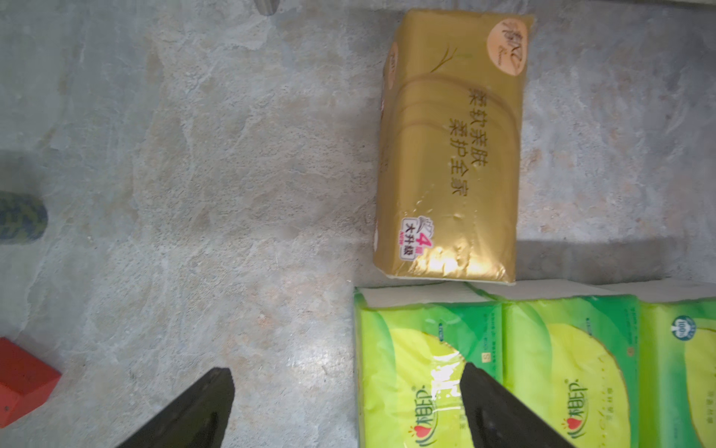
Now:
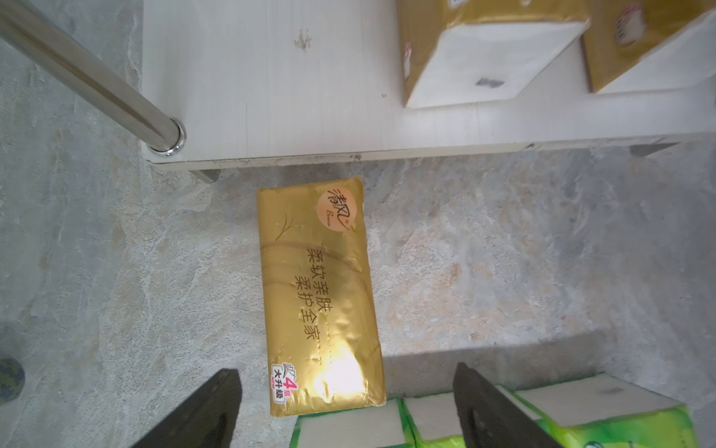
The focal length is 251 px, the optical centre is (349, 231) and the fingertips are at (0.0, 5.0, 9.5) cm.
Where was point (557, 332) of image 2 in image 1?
[629, 234]
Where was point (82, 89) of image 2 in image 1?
out of view
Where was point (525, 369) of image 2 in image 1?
[590, 268]
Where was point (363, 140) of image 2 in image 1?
out of view
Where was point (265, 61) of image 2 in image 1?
out of view
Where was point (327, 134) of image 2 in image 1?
out of view
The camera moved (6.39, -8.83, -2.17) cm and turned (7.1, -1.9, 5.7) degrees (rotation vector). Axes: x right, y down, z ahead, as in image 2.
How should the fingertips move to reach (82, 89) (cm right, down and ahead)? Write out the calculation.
Match in image 1: out of view, so can't triangulate
Estimated depth ≈ 12.9 cm
Right of the camera ≈ -13.7 cm
Down from the camera ≈ -6.9 cm
From the fingertips = (right, down, depth) − fingertips = (-13.7, -6.9, 12.9) − (0.0, 5.0, 9.5) = (-13.7, -11.9, 3.4) cm
If I closed now, would that point be between the fingertips? no
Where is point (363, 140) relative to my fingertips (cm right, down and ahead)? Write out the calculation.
Match in image 1: out of view, so can't triangulate
Estimated depth ≈ 19.4 cm
Right of the camera ≈ 1.1 cm
Down from the camera ≈ -6.6 cm
From the fingertips = (right, down, depth) − fingertips = (1.1, -6.6, 19.4) − (0.0, 5.0, 9.5) = (1.1, -11.6, 9.9) cm
If I closed now, would that point be between the fingertips? no
